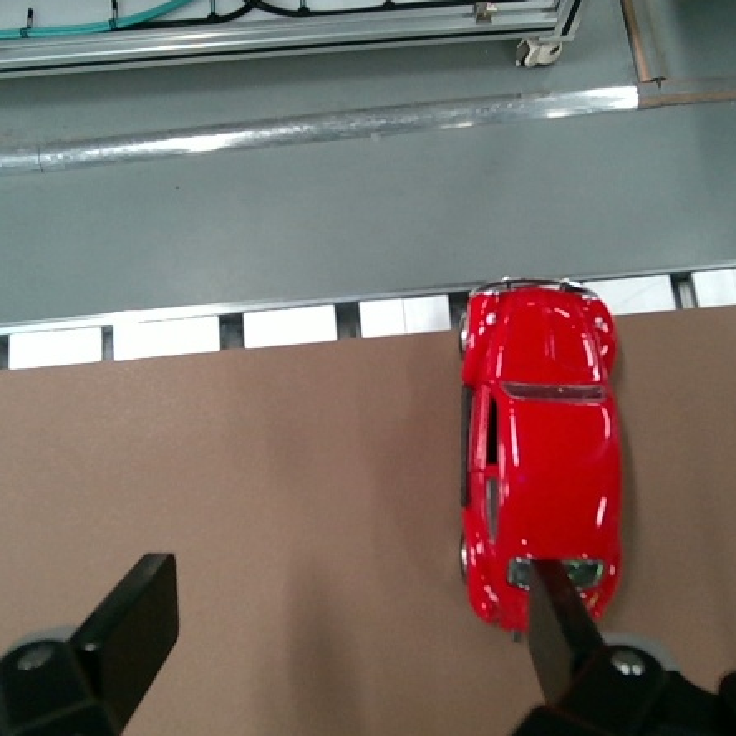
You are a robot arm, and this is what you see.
| remaining gripper advance to the little red toy car seen at (537,338) (centimetres) | 3.5 |
| end effector aim correction toward the little red toy car seen at (537,338) (centimetres; count right and down as positive) | [5.2, -5.7] |
